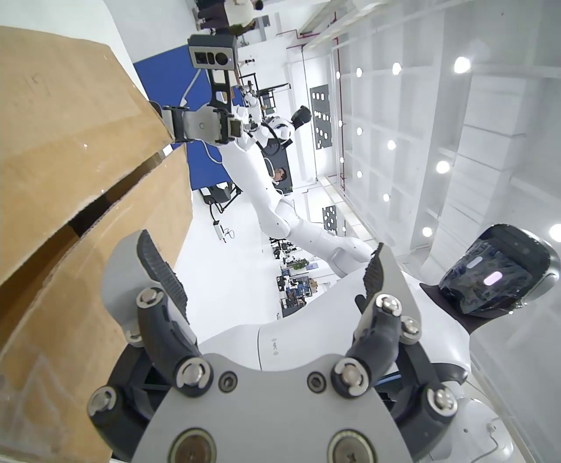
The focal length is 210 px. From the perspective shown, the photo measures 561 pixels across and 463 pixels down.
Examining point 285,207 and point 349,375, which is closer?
point 349,375

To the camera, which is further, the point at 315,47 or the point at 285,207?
the point at 315,47

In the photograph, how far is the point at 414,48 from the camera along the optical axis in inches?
157.94

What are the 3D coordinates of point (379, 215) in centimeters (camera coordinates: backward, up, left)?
(-709.3, 74.6, -364.3)

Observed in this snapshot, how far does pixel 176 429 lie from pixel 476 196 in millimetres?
5669

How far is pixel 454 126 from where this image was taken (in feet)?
13.17

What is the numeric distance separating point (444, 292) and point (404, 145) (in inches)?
235.40

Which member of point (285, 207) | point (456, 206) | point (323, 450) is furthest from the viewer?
point (456, 206)

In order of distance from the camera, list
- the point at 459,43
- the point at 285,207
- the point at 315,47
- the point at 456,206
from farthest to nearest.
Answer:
the point at 315,47 → the point at 456,206 → the point at 459,43 → the point at 285,207

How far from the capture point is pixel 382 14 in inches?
175.55

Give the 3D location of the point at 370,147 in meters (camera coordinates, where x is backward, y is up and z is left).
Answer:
(-6.380, 2.776, -3.017)

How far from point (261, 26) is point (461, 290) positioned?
886.5 cm

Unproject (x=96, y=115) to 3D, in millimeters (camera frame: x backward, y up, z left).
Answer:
(-176, 108, 157)

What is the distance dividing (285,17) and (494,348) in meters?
9.76

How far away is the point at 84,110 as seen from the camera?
0.16 meters

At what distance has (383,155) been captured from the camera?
602.4 cm

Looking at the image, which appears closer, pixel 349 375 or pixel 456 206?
pixel 349 375

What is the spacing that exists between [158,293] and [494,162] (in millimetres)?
5421

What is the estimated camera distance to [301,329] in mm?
497

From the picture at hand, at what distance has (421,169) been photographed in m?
4.85

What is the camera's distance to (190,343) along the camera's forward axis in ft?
0.23

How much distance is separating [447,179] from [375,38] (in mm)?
3922

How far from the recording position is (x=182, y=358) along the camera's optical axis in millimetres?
63
